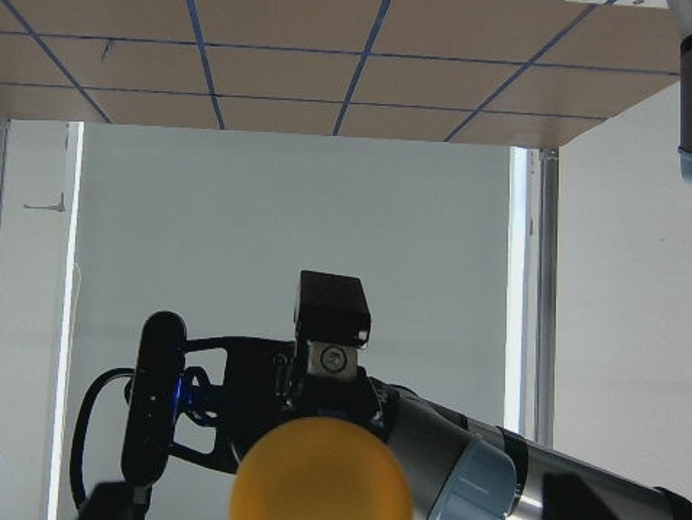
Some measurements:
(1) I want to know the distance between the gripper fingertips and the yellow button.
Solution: 2.4 in
